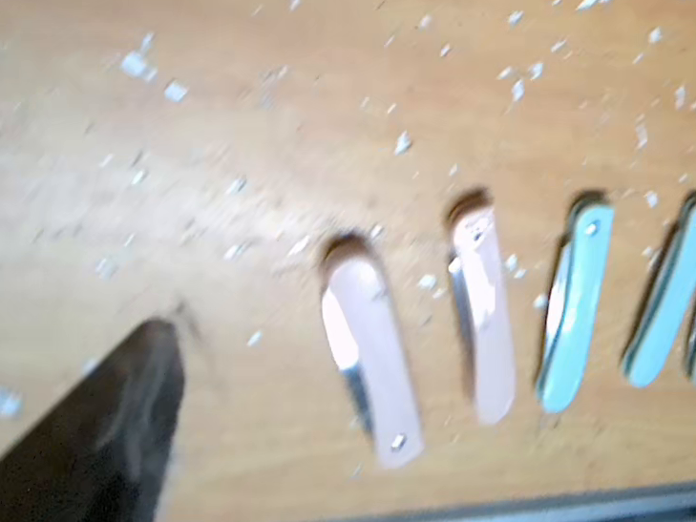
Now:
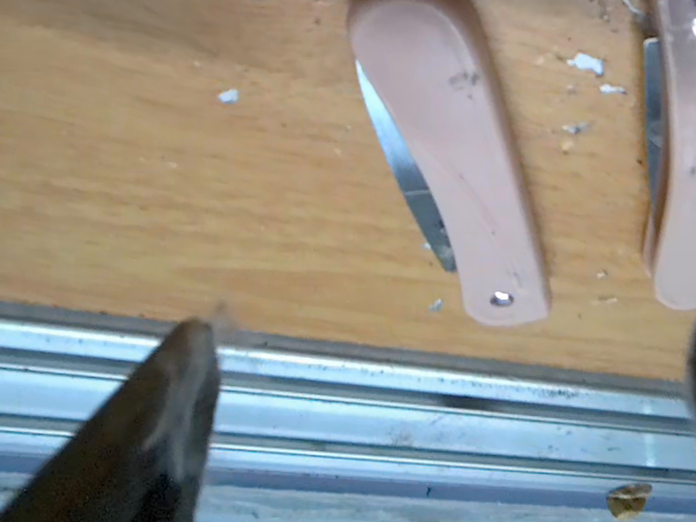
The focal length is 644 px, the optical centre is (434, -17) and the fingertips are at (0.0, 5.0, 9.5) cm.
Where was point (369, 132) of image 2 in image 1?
[325, 346]
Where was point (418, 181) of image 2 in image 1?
[359, 366]
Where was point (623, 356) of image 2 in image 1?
[468, 485]
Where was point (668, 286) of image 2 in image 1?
[483, 407]
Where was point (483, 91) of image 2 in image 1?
[386, 303]
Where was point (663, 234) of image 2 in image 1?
[474, 370]
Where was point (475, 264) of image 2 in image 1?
[384, 418]
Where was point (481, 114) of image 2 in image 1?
[386, 316]
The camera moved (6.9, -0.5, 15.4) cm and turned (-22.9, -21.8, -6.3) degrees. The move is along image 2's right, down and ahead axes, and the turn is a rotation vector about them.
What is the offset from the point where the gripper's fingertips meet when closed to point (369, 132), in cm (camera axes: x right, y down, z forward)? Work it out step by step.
In image 1: (325, 346)
Lens distortion: small
With the camera's turn undone = (325, 346) rotated by (22.9, 21.8, 6.3) degrees = (553, 56)
Parallax in x = 553 - 369 = 184 px
Pixels from centre = 553 - 434 = 119 px
Depth = (focal length * move right - pixels from centre * move ahead) / parallax = (644 * 6.9 - 119 * 15.4) / 184 = (4443.6 - 1832.6) / 184 = 2611 / 184 = 14.2 cm
Right of the camera: about -1.4 cm
Down from the camera: about 3.1 cm
Offset = (right, down, depth) - fingertips = (-1.4, 3.1, 14.2) - (0.0, 5.0, 9.5) = (-1.4, -1.9, 4.7) cm
Between the fingers? no
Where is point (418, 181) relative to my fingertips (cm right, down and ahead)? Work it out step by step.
In image 1: (359, 366)
Lens distortion: small
With the camera's turn undone = (359, 366) rotated by (22.9, 21.8, 6.3) degrees = (580, 78)
Parallax in x = 580 - 418 = 162 px
Pixels from centre = 580 - 434 = 146 px
Depth = (focal length * move right - pixels from centre * move ahead) / parallax = (644 * 6.9 - 146 * 15.4) / 162 = (4443.6 - 2248.4) / 162 = 2195.2 / 162 = 13.6 cm
Right of the camera: about -0.3 cm
Down from the camera: about 3.9 cm
Offset = (right, down, depth) - fingertips = (-0.3, 3.9, 13.6) - (0.0, 5.0, 9.5) = (-0.3, -1.1, 4.1) cm
Between the fingers? no
